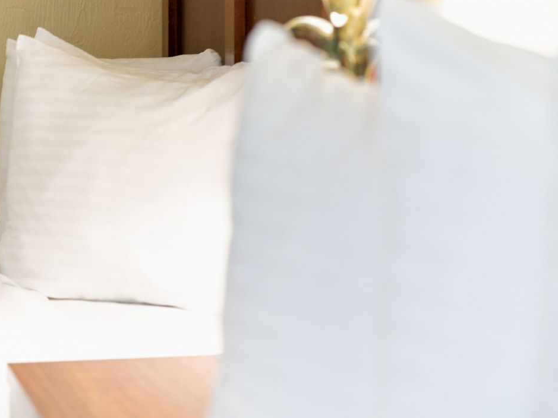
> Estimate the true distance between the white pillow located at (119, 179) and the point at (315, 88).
3.6 ft
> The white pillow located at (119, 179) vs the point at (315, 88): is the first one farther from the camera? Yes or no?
yes
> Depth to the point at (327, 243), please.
4.4 ft
